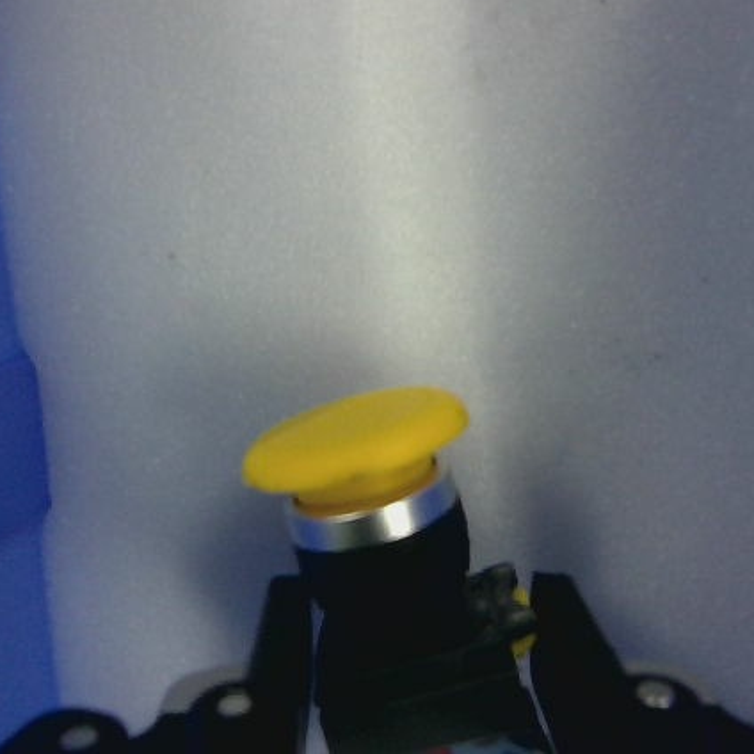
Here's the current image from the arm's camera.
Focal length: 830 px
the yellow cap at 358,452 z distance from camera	130 mm.
